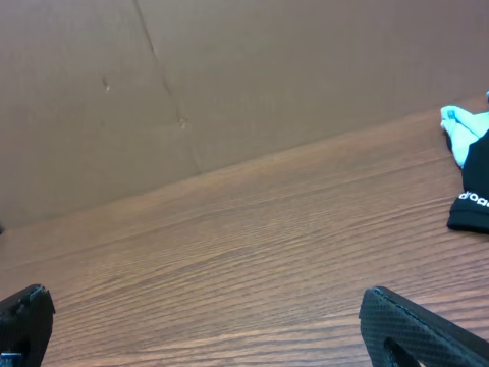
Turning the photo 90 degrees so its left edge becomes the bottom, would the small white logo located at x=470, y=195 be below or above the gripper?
above
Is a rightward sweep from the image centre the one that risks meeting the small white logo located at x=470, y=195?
yes
